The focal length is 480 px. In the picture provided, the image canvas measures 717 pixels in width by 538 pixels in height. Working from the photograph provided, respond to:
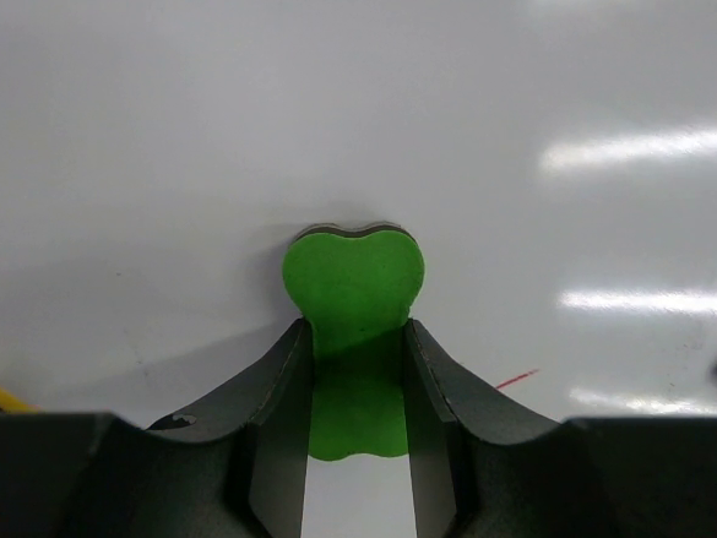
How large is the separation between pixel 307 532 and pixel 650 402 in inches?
4.94

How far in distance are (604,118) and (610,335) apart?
0.223 ft

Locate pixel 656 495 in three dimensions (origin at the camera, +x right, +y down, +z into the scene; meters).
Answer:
(0.020, 0.015, 0.031)

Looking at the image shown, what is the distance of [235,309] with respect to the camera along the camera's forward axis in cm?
14.5

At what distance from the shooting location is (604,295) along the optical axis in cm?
15.2

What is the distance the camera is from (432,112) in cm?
13.6

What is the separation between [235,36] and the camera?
0.13 m

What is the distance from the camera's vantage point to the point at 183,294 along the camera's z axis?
14.3 cm

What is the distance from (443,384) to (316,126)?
81 millimetres

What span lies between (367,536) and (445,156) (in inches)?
5.12

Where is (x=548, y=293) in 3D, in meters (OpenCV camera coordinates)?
(0.060, 0.008, 0.150)

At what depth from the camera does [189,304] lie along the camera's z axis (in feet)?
0.47

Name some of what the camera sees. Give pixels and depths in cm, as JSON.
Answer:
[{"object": "small green eraser", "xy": [352, 294], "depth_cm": 13.4}]

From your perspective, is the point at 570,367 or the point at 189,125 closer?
the point at 189,125

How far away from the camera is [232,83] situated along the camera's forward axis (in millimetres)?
132

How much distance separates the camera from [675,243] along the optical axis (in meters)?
0.15

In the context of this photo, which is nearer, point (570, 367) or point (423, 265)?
point (423, 265)
